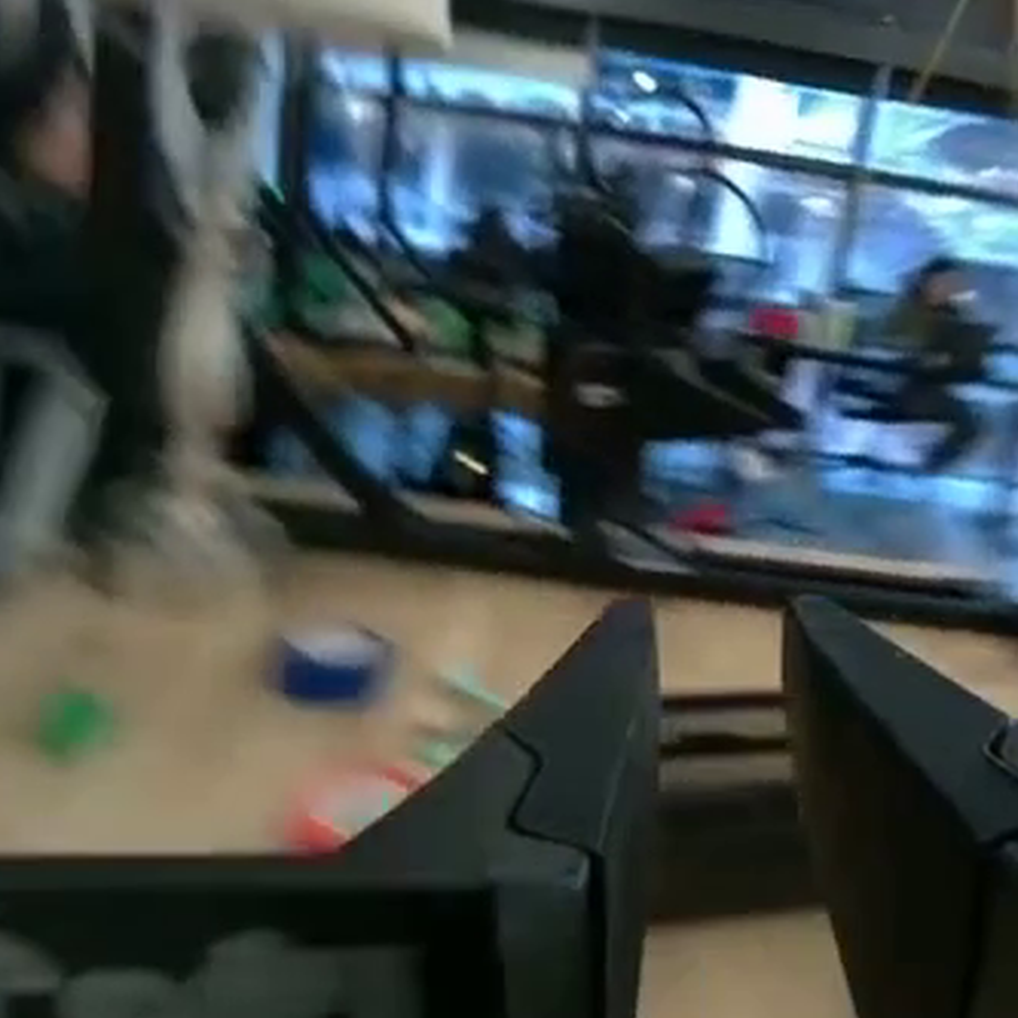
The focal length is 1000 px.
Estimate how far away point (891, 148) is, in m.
3.95
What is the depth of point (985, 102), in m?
3.91
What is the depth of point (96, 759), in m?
0.45
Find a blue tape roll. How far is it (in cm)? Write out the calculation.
Position in the image: (334, 658)
Endpoints: (276, 666), (389, 666)
Size in the image = 389 - 276 = 113 px
Physical size: about 5.9 cm
Distance = focal length * physical size / size in the image = 1000 * 5.9 / 113 = 52.2 cm
